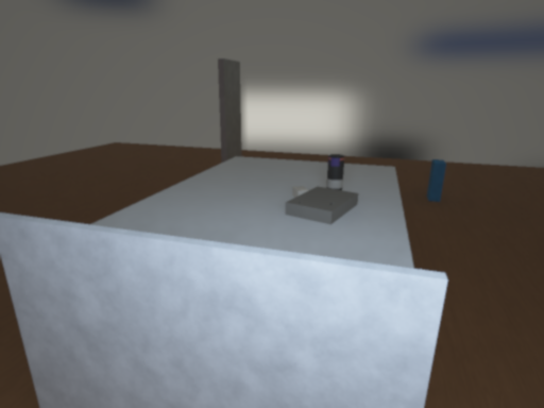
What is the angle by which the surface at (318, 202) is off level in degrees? 0
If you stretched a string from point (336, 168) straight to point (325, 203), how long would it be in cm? 20
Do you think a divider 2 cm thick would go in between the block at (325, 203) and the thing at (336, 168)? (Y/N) Y
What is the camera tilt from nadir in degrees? 72
